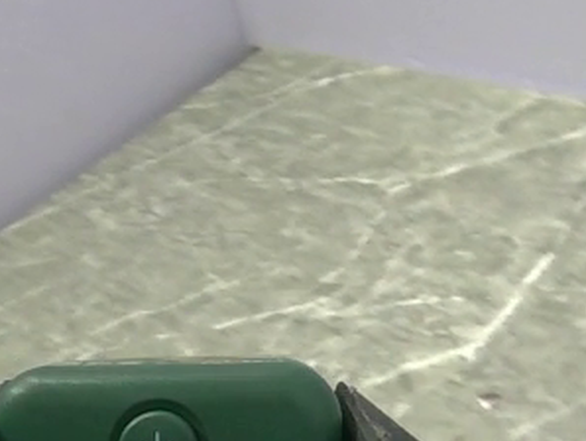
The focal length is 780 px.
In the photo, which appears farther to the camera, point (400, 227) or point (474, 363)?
point (400, 227)

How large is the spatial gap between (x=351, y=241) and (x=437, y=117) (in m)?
0.17

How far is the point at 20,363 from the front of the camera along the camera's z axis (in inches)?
22.39

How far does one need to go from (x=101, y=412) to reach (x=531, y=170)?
1.720 ft

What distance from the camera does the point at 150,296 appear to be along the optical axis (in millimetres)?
594

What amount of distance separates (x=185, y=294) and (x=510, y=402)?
25.6cm

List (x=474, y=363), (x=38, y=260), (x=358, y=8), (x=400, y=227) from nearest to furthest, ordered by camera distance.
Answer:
(x=474, y=363) < (x=400, y=227) < (x=38, y=260) < (x=358, y=8)

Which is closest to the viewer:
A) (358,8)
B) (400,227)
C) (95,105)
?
(400,227)

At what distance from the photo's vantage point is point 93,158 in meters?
0.86

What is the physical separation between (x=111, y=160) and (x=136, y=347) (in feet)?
0.98

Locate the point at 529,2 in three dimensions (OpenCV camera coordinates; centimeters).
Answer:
(18.1, -16.6, 64.8)

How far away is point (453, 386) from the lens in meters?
0.45

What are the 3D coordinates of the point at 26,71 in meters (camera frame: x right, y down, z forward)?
(-0.270, -0.150, 0.778)

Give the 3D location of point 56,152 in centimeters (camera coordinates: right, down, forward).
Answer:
(-25.6, -7.3, 82.3)

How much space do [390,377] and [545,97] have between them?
0.31 meters

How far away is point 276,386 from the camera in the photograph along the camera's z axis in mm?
121

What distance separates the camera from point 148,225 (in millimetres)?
676

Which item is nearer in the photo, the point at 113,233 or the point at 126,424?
the point at 126,424

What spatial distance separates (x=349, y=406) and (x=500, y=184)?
485mm

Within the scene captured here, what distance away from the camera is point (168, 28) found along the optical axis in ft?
2.90

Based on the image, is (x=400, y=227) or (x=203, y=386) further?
(x=400, y=227)

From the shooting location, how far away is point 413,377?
0.46 m

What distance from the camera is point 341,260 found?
1.868 feet
